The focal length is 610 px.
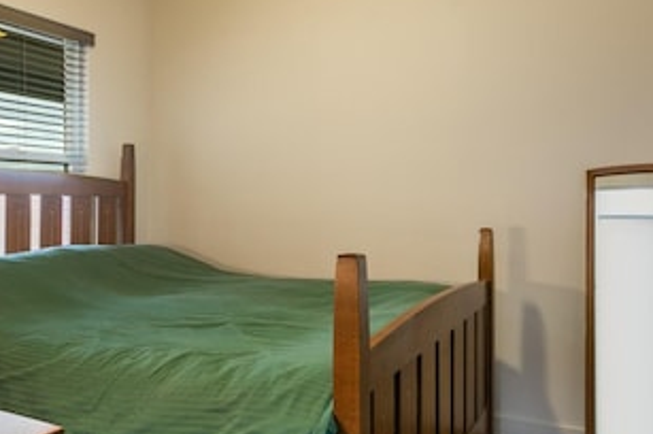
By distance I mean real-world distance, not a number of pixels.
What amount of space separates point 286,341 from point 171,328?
0.44 meters

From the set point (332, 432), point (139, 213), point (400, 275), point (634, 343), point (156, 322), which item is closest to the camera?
point (332, 432)

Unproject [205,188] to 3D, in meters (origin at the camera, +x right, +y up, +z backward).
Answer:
(-0.76, 0.18, -3.67)

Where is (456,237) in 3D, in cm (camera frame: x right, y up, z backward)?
(63, -10, -303)

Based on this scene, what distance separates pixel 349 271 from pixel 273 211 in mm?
2155

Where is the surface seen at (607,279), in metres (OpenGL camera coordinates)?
(1.19, -0.27, -2.70)

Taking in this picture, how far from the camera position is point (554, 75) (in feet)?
9.31

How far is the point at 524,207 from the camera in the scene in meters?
2.90

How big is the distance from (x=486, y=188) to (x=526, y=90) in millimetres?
489

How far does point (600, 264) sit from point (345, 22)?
1.75 m

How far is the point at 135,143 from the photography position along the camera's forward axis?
371 cm

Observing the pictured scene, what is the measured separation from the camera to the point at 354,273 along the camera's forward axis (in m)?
1.35

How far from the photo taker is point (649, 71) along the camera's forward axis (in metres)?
2.69

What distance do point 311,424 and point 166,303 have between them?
1340 mm

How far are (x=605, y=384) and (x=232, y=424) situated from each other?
1.88m

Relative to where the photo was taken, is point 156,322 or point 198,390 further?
point 156,322

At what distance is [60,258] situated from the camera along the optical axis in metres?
2.71

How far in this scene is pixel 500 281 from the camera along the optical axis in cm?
295

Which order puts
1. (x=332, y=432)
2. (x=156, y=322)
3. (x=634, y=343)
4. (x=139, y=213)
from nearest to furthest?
(x=332, y=432) → (x=156, y=322) → (x=634, y=343) → (x=139, y=213)

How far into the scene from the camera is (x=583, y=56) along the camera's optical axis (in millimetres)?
2788

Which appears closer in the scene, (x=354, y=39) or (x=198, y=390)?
(x=198, y=390)

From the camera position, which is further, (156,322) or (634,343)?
(634,343)

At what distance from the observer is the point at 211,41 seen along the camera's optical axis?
3.64 metres
